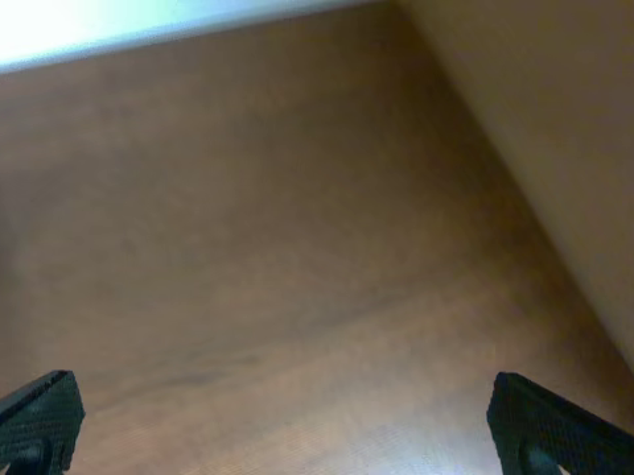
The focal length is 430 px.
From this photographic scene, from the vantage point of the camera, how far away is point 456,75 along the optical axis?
60.0cm

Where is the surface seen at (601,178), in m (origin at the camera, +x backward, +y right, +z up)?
(-0.468, 0.294, 0.061)

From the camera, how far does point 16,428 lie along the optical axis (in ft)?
0.23

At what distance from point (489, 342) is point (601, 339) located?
0.14 metres

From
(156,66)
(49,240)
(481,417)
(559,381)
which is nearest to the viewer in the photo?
(49,240)

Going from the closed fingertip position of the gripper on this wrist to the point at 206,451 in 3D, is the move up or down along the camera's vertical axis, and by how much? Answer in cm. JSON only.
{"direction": "down", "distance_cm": 15.8}

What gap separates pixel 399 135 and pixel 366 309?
9.07 inches

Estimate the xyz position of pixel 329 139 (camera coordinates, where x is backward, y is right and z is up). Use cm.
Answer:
(-52.6, 1.4, 12.0)

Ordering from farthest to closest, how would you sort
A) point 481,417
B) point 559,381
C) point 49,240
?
point 559,381
point 481,417
point 49,240

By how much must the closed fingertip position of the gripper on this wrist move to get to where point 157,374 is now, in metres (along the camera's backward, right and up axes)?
(-0.295, -0.141, -0.094)

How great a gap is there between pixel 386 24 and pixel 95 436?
24.32 inches

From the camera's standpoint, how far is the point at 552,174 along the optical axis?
1.696 feet

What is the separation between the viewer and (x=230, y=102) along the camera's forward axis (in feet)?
1.69

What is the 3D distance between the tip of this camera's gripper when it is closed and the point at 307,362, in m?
0.34

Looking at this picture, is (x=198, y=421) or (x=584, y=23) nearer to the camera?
(x=198, y=421)

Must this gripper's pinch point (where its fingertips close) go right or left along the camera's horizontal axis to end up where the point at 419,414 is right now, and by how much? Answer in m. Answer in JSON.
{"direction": "right", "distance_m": 0.108}

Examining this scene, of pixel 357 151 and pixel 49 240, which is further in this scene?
pixel 357 151

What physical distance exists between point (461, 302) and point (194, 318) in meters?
0.29

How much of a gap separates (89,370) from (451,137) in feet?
1.62

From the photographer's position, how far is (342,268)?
46.8 cm

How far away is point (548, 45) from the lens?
0.47 m

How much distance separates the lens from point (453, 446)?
16.74 inches

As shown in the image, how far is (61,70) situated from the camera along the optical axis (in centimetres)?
48.3

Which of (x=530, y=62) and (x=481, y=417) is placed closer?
(x=481, y=417)

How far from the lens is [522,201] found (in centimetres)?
55.2

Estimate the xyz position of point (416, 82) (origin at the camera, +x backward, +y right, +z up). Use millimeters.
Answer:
(-589, 133, 209)

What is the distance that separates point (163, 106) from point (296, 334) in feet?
1.01
